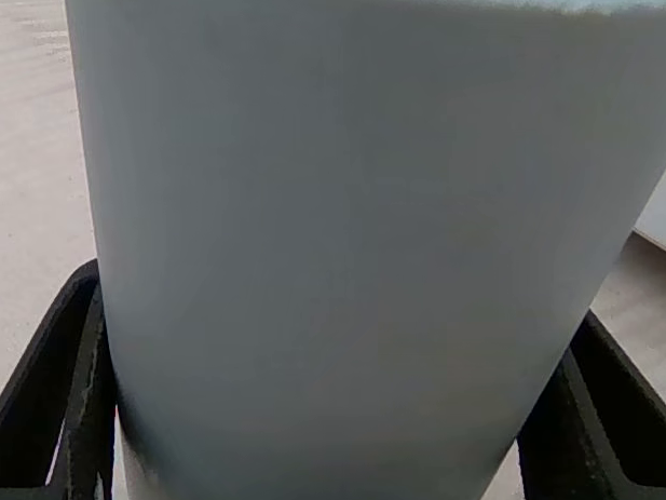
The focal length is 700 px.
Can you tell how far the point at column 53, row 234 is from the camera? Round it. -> 23 centimeters from the camera.
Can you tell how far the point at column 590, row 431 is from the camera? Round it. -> 9 centimeters from the camera.
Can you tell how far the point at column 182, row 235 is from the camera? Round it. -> 7 centimeters from the camera.
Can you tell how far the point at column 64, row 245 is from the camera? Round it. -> 22 centimeters from the camera.
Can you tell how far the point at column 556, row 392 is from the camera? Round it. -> 10 centimeters from the camera.
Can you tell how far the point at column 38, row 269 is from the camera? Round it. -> 21 centimeters from the camera.
